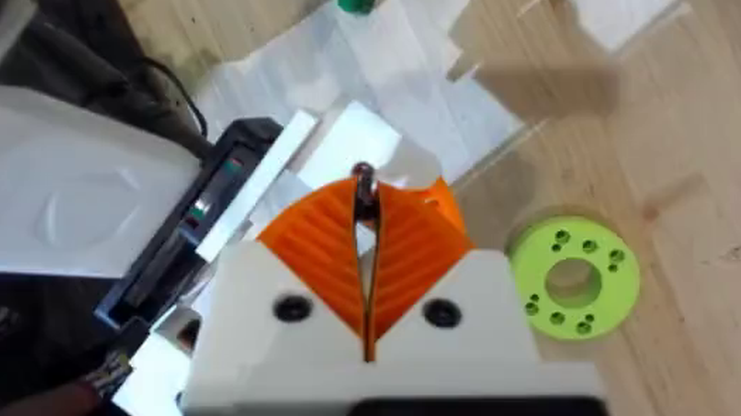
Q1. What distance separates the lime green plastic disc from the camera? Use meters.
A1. Approximately 0.364 meters.

